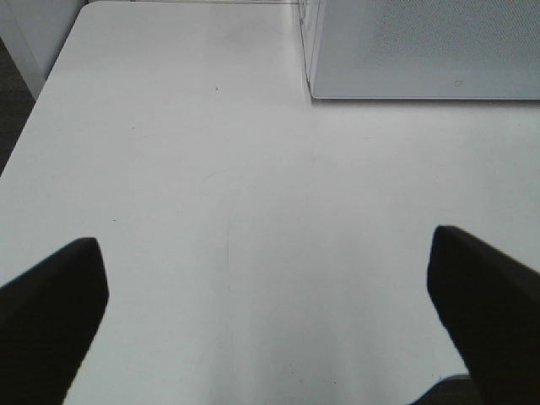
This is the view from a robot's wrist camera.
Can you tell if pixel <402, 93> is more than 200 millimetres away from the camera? Yes
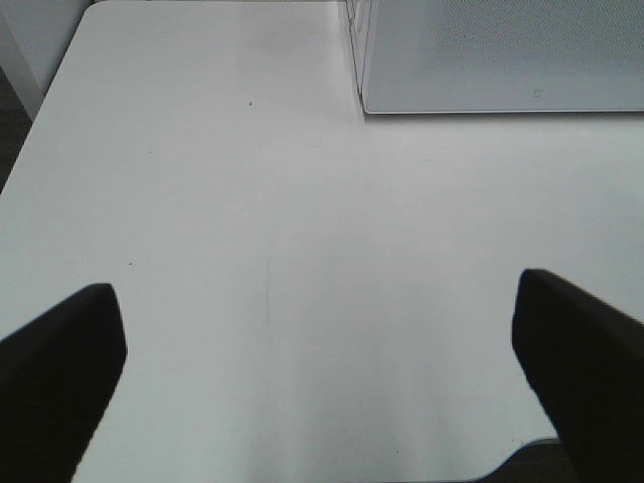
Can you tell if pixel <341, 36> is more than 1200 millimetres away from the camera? No
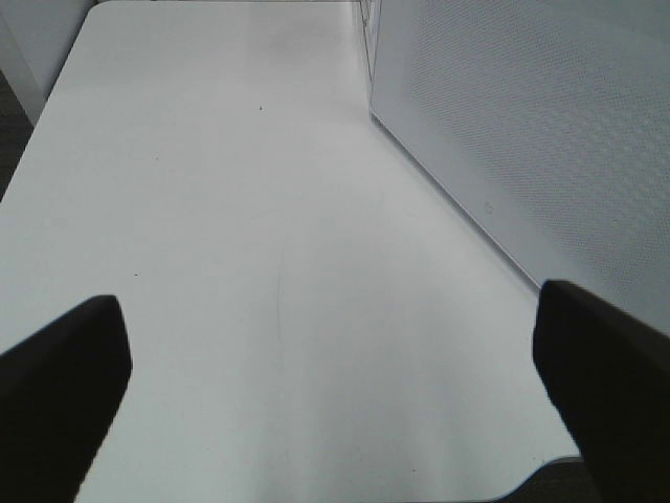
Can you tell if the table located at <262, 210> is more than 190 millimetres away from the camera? Yes
